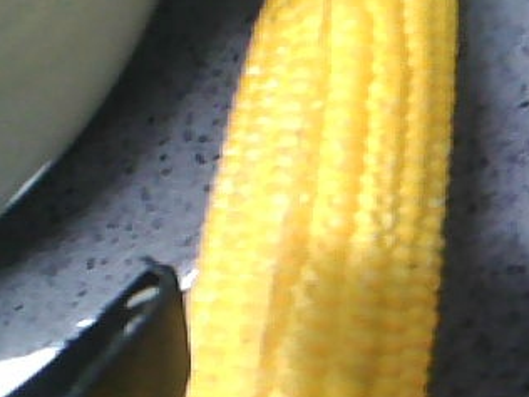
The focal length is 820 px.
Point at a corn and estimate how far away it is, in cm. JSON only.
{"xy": [312, 310], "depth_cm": 15.1}
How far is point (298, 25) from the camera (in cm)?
16.9
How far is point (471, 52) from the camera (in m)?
0.206
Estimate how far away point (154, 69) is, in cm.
21.7
